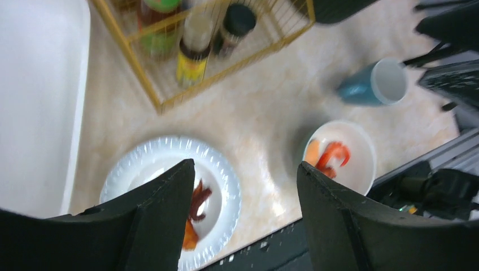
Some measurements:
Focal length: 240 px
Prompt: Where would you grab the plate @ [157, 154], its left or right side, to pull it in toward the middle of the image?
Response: right

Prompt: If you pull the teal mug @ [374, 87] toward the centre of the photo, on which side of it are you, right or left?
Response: left

